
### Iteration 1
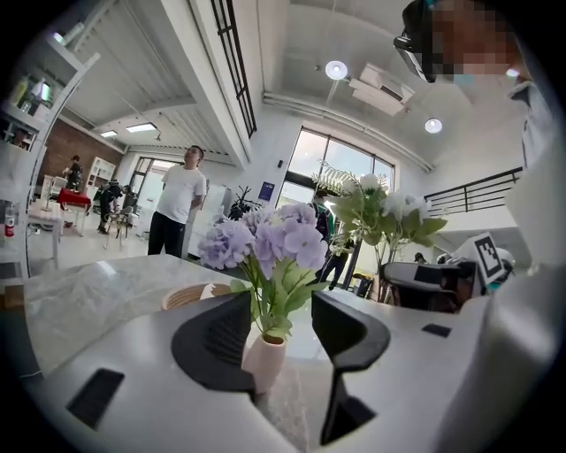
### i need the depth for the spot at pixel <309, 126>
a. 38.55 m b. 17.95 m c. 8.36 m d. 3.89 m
d

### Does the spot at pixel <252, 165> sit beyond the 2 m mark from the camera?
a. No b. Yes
b

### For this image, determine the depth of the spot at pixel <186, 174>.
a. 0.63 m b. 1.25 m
b

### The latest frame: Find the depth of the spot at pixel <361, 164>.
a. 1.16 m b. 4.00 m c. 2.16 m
b

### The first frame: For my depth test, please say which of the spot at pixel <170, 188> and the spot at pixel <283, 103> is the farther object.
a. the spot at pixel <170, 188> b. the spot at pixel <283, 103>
b


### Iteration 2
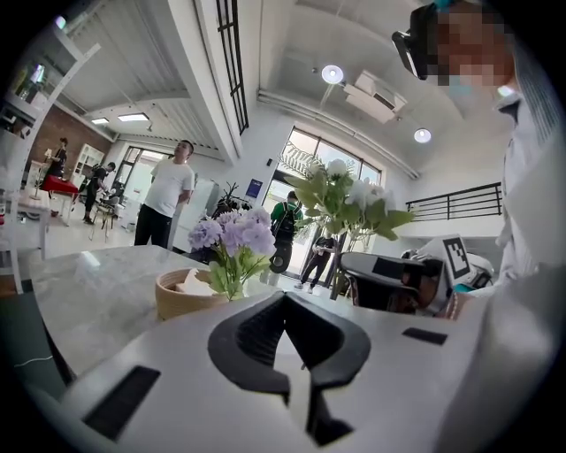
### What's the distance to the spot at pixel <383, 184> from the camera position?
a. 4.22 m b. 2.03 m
a

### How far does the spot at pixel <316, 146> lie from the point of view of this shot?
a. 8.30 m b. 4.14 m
b

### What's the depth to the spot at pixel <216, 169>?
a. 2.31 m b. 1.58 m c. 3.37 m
c

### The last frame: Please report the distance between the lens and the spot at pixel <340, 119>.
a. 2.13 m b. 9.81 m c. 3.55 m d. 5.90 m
c

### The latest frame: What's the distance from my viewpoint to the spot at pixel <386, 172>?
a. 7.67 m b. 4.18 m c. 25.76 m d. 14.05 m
b

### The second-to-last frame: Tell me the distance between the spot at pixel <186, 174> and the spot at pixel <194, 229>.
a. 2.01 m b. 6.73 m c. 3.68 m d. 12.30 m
a

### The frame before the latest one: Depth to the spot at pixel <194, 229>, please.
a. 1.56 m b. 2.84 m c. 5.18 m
b

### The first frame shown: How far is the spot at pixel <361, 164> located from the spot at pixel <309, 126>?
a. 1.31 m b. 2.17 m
b

